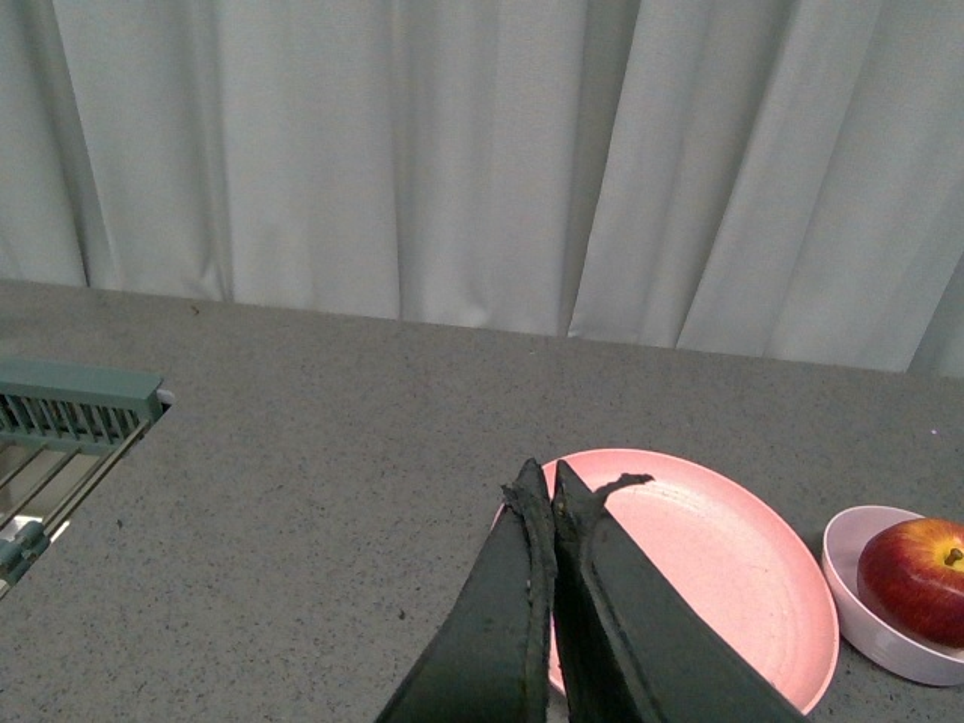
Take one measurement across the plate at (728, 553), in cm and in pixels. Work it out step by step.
Physical span ~ 20.3 cm
Opposite edges: (622, 448), (835, 661)
Span in the image = sqrt((835 - 622)**2 + (661 - 448)**2) = 301 px
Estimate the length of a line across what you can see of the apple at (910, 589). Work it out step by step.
Physical span ~ 7.1 cm
Opposite edges: (910, 520), (910, 636)
Span in the image = 636 - 520 = 116 px
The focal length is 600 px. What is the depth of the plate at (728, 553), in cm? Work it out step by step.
Distance = focal length * physical span / span in the image = 600 * 20.3 / 301 = 40.5 cm
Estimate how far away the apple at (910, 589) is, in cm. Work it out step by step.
Distance = focal length * physical span / span in the image = 600 * 7.1 / 116 = 36.7 cm
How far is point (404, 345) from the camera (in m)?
0.685
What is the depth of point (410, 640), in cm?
38.1
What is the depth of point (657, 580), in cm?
7.2
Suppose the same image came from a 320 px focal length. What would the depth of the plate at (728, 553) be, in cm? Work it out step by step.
Distance = focal length * physical span / span in the image = 320 * 20.3 / 301 = 21.6 cm
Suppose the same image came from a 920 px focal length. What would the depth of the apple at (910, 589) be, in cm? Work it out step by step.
Distance = focal length * physical span / span in the image = 920 * 7.1 / 116 = 56.3 cm
